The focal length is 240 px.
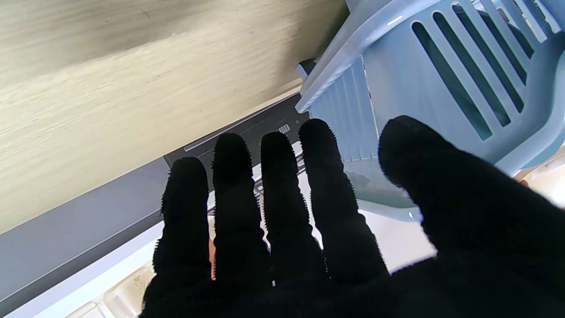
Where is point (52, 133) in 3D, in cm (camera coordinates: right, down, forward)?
(-19.9, -2.0, 20.3)

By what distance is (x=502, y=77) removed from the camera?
7.05 inches

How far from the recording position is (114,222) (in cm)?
45.6

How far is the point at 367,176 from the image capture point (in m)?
0.229

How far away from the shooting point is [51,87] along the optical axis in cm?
15.5

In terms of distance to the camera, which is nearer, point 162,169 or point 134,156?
point 134,156

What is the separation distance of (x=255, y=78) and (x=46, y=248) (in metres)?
0.473

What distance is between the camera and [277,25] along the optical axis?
23.4cm

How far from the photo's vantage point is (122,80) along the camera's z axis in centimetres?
18.8

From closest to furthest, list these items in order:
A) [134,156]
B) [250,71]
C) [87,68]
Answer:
[87,68] → [250,71] → [134,156]

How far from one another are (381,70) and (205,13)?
0.456ft

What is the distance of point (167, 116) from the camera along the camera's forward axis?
298 mm

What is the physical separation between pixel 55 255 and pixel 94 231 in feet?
0.223

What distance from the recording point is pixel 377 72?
0.197 meters

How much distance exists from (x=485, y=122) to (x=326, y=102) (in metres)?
0.168

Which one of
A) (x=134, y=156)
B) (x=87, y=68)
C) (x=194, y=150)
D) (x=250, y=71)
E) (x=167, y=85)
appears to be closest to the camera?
(x=87, y=68)

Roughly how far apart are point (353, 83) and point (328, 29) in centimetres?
12.0

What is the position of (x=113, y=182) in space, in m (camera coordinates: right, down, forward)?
(-0.333, 0.048, 0.462)

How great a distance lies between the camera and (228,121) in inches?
18.83

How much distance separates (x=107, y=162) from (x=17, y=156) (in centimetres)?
13.1

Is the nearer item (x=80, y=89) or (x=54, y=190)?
(x=80, y=89)

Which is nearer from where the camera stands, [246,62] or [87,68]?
[87,68]

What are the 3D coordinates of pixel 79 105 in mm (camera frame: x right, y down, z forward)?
(-163, -40, 188)
